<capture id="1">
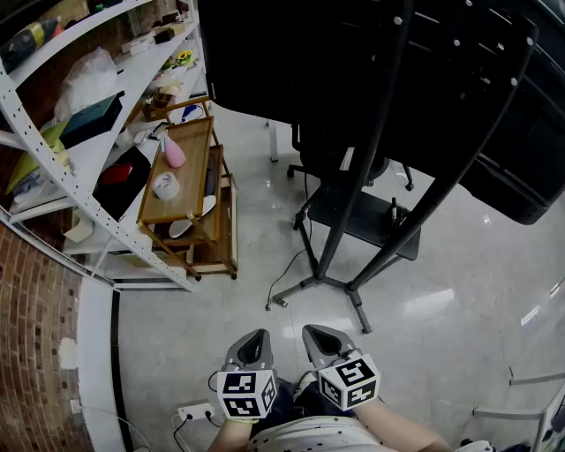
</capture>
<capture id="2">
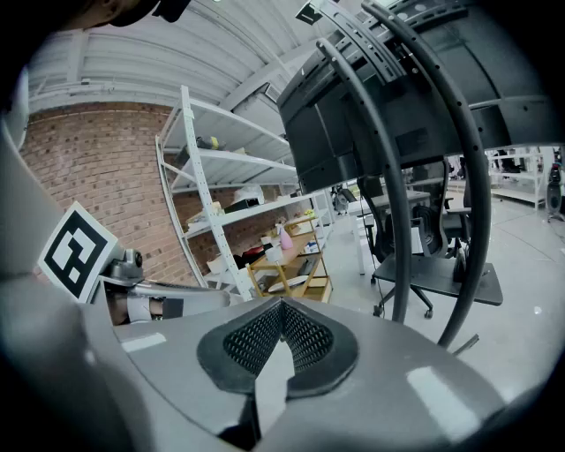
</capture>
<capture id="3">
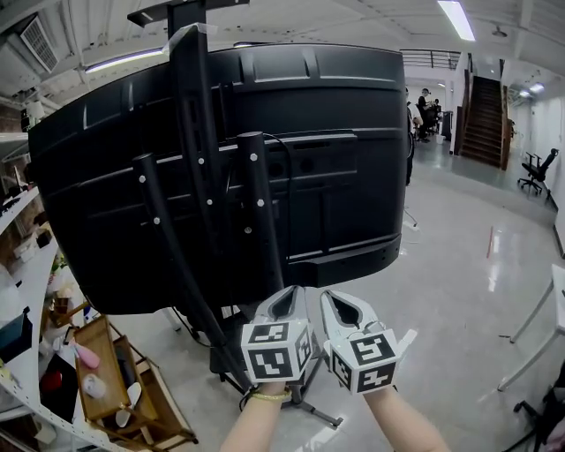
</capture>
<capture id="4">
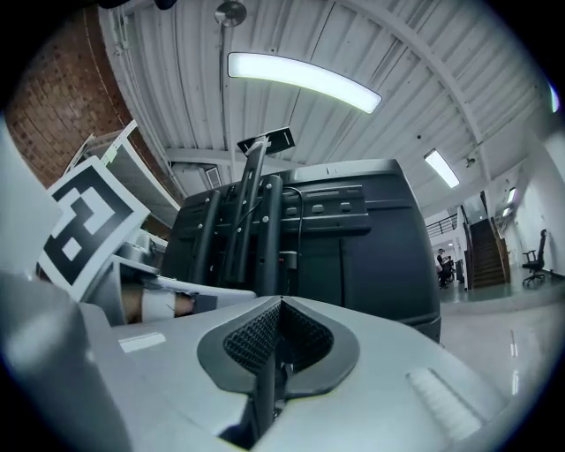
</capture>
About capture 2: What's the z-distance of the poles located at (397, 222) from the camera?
27.2 centimeters
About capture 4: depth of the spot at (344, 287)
29.7 centimeters
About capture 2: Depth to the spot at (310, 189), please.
65.0 centimeters
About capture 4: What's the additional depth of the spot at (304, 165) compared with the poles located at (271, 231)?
164.9 centimeters
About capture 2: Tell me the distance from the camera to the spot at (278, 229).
97.4 centimeters
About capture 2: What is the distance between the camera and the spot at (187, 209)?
112.7 centimeters
